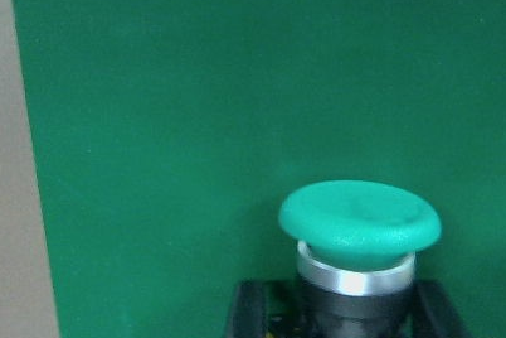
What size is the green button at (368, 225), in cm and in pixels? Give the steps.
Real span ≈ 4.0 cm
Opposite edges: (281, 225), (439, 225)
Apparent span = 439 − 281 = 158 px
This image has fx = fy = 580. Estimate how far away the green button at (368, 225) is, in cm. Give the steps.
Depth = focal length × real span ÷ apparent span = 580 × 4.0 ÷ 158 = 14.7 cm
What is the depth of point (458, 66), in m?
0.151
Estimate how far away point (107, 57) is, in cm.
14.7
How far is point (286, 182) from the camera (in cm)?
15.3
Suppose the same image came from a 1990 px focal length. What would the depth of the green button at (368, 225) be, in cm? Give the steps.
Depth = focal length × real span ÷ apparent span = 1990 × 4.0 ÷ 158 = 50.4 cm
